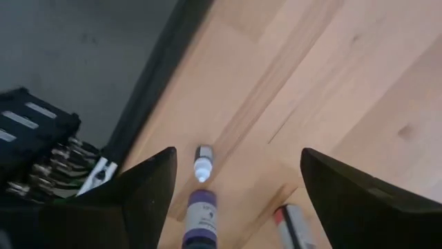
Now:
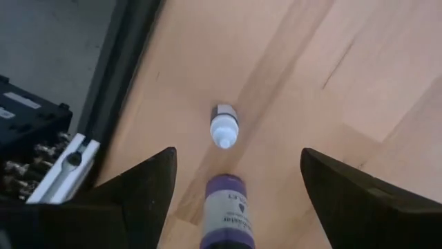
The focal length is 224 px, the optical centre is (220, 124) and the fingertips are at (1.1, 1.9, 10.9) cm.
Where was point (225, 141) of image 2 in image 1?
[202, 178]
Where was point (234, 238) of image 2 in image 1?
[204, 236]
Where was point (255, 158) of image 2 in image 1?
[224, 180]
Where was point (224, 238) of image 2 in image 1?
[198, 235]
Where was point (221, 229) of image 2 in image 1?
[196, 229]
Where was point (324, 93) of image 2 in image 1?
[269, 146]
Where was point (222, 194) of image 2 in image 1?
[199, 205]
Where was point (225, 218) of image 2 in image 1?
[199, 222]
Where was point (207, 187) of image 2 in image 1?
[189, 198]
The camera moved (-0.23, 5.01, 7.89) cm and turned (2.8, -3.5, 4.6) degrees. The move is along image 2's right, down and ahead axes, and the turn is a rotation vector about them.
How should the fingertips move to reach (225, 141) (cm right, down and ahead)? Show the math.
In image 1: (202, 178)
Lens distortion: small
Corrected for the turn = (202, 178) rotated by (-2.8, 3.5, -4.6) degrees = (220, 190)
Shift in y = 190 - 141 = 49 px
Pixels from centre = 190 - 124 = 66 px
Depth = (focal length · move down - pixels from centre · move ahead) / shift = (224 · 5.01 - 66 · 7.89) / 49 = (1122.24 - 520.74) / 49 = 601.5 / 49 = 12.3 cm
Right of the camera = (x - centre x) · depth / focal length = (225 - 220) · 12.3 / 224 = 0.3 cm
Down from the camera = (y - centre y) · depth / focal length = (141 - 124) · 12.3 / 224 = 0.9 cm
From the fingertips = (right, down, depth) - fingertips = (0.3, 0.9, 12.3) - (1.1, 1.9, 10.9) = (-0.8, -1.0, 1.4) cm
Would closing now pinch that exact spot? no
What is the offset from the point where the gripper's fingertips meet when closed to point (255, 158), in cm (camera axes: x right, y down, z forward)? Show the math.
In image 1: (224, 180)
Lens distortion: small
Corrected for the turn = (224, 180) rotated by (-2.8, 3.5, -4.6) degrees = (243, 191)
Shift in y = 191 - 158 = 33 px
Pixels from centre = 191 - 124 = 67 px
Depth = (focal length · move down - pixels from centre · move ahead) / shift = (224 · 5.01 - 67 · 7.89) / 33 = (1122.24 - 528.63) / 33 = 593.61 / 33 = 18.0 cm
Right of the camera = (x - centre x) · depth / focal length = (255 - 220) · 18.0 / 224 = 2.8 cm
Down from the camera = (y - centre y) · depth / focal length = (158 - 124) · 18.0 / 224 = 2.7 cm
From the fingertips = (right, down, depth) - fingertips = (2.8, 2.7, 18.0) - (1.1, 1.9, 10.9) = (1.7, 0.8, 7.1) cm
Would closing now pinch that exact spot? no
